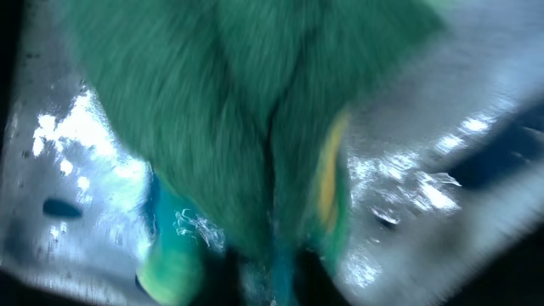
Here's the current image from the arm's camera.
how far between the wet basin floor at <69, 145> and the green sponge at <229, 110>
A) 5.5 cm
B) 10.1 cm
A) 5.5 cm
the depth at the spot at pixel <445, 52>?
A) 5.7 cm
B) 8.3 cm
C) 11.9 cm
B) 8.3 cm
how far away is the wet basin floor at <69, 145> from the camera in this shot
A) 8.9 cm
B) 16.9 cm
A) 8.9 cm
Estimate, in the real 3D scene, the distance from the spot at pixel <323, 275> to the spot at pixel <248, 14>.
A) 7.1 cm
B) 4.0 cm
A) 7.1 cm
Could you check which is nearer to the camera, the spot at pixel <482, 189> or the green sponge at <229, 110>?
A) the spot at pixel <482, 189>
B) the green sponge at <229, 110>
B) the green sponge at <229, 110>
